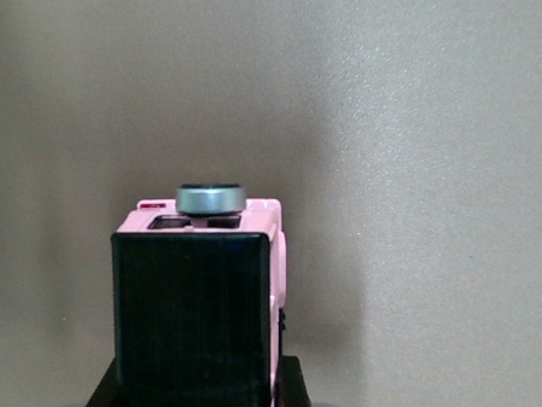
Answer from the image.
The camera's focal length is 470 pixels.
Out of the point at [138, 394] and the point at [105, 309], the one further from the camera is the point at [105, 309].
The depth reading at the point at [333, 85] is 0.16 metres.
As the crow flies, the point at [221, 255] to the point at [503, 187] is 0.10 metres.
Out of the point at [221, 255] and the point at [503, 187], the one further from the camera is the point at [503, 187].
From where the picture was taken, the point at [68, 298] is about 0.17 metres away.
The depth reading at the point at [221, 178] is 0.16 metres.
